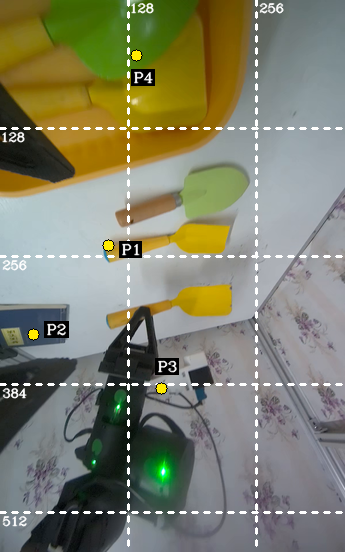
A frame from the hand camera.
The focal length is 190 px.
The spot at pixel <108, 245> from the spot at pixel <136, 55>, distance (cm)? The distance is about 23.2 cm.
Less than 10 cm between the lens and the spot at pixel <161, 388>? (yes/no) No.
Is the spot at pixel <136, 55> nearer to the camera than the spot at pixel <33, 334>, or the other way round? The spot at pixel <136, 55> is in front.
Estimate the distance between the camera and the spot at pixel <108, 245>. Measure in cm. The spot at pixel <108, 245> sits about 33.1 cm away.
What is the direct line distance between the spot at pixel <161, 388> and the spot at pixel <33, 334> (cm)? Straight line: 36.2 cm.
